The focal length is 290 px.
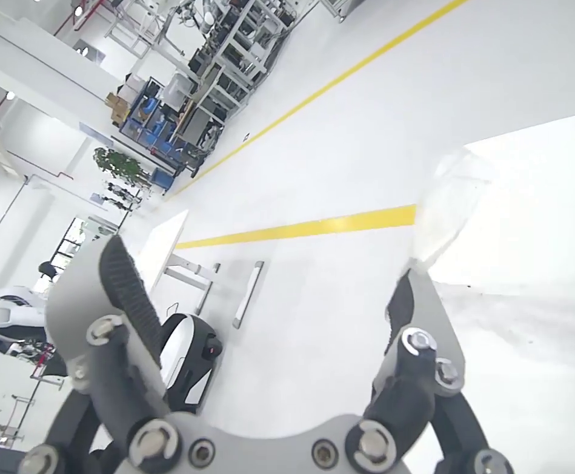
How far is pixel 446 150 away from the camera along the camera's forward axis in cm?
129.2

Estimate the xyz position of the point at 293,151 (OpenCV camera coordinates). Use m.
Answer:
(0.051, -0.733, 2.517)

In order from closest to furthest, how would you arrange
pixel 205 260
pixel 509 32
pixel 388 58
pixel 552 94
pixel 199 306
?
pixel 552 94
pixel 509 32
pixel 388 58
pixel 199 306
pixel 205 260

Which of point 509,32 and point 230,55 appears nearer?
point 509,32

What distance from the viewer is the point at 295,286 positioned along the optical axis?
5.378 ft

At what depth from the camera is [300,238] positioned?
182.8 cm

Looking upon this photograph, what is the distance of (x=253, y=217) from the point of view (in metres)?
2.521

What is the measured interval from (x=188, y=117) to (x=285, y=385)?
514.0cm

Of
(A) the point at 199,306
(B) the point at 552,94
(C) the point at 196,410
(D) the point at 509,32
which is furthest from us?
(A) the point at 199,306

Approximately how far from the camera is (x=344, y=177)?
5.825 ft

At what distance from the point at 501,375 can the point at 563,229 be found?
0.181 m

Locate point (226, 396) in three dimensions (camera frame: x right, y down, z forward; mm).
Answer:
(-353, 937, 1623)

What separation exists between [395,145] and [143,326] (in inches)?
65.56

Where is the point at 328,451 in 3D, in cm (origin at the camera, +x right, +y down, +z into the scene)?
(0.9, 4.6, 5.9)

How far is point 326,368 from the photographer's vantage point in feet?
4.001

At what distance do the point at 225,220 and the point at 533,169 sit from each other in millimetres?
2837

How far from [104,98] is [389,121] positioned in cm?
615.8

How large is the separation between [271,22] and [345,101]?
357.9cm

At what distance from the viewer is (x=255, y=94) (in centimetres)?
451.0

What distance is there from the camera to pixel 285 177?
2.400 m

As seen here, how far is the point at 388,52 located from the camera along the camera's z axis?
2.047m

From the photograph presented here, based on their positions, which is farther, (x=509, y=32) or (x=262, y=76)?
(x=262, y=76)

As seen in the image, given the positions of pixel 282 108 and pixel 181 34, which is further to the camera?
pixel 181 34
